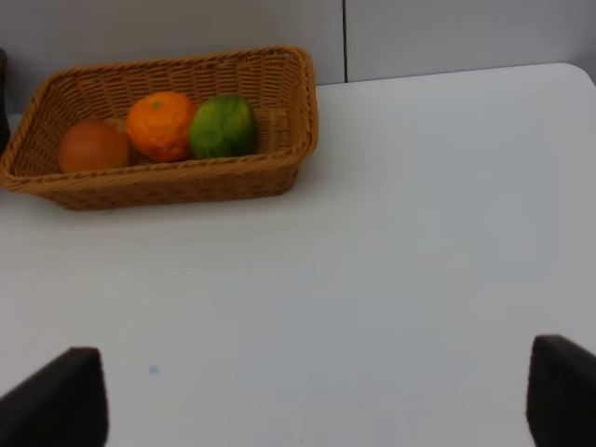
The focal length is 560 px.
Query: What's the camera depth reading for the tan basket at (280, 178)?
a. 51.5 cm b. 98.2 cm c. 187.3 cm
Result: a.
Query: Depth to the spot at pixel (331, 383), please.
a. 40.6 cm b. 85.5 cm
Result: a.
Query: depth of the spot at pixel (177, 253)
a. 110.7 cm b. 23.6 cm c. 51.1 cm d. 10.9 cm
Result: c.
